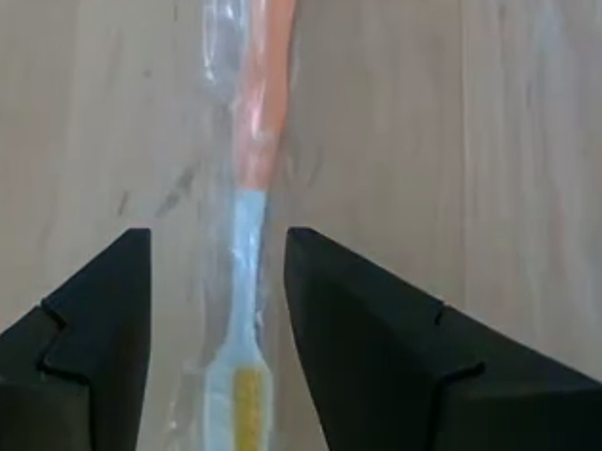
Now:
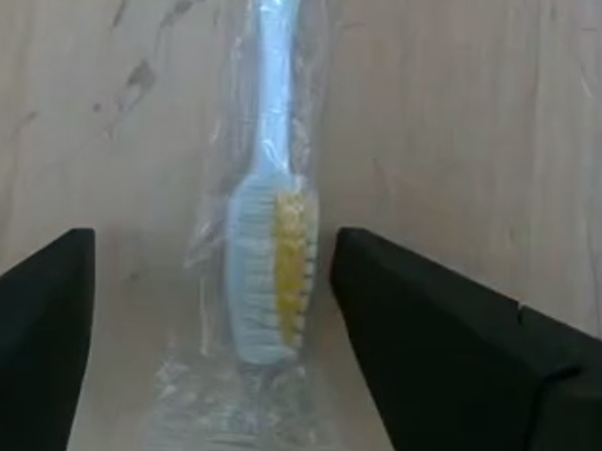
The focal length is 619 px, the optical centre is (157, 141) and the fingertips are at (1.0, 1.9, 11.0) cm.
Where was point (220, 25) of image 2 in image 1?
[202, 217]
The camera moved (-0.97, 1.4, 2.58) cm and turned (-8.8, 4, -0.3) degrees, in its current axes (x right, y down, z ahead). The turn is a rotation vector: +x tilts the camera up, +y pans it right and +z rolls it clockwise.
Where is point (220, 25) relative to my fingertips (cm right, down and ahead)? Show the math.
Match in image 1: (202, 217)
Lens distortion: small
Without the rotation = (202, 217) rotated by (8.8, -4, 0.3) degrees = (158, 122)
Shift in y = 122 - 25 = 97 px
Pixels from centre = 122 - 141 = -19 px
Depth = (focal length × move down - pixels from centre × move ahead) / shift = (619 × 1.4 - (-19) × 2.58) / 97 = (866.6 - (-49.02)) / 97 = 915.62 / 97 = 9.4 cm
Right of the camera = (x - centre x) × depth / focal length = (220 - 157) × 9.4 / 619 = 1.0 cm
Down from the camera = (y - centre y) × depth / focal length = (25 - 141) × 9.4 / 619 = -1.8 cm
Offset = (right, down, depth) - fingertips = (1.0, -1.8, 9.4) - (1.0, 1.9, 11.0) = (0.0, -3.7, -1.6) cm
Between the fingers? no
